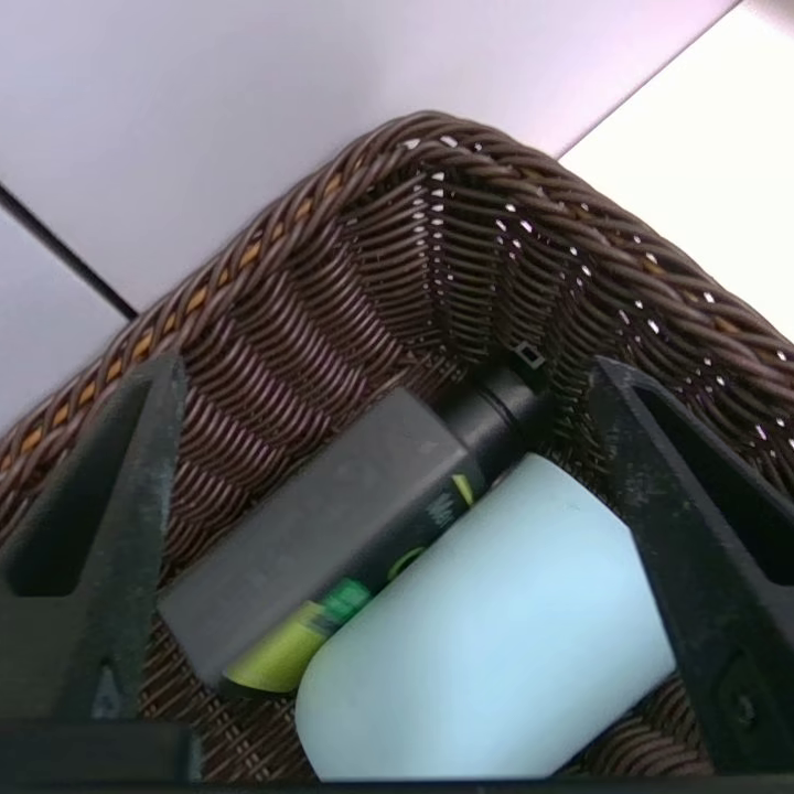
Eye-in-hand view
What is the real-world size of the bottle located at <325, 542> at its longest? 0.151 meters
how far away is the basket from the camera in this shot 0.243 meters
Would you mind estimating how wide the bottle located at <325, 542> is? 0.043 meters
